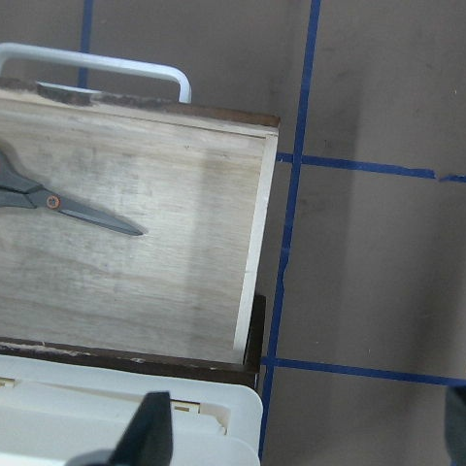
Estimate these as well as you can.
Moving straight along its axis, the tool tip reaches the level of the white bar handle at column 1, row 52 after 8.4 inches.
In the wrist camera frame, the gripper points at the white bar handle at column 1, row 52 by going up.
The side-to-side move that centers the gripper on the white bar handle at column 1, row 52 is 9.0 inches to the left.
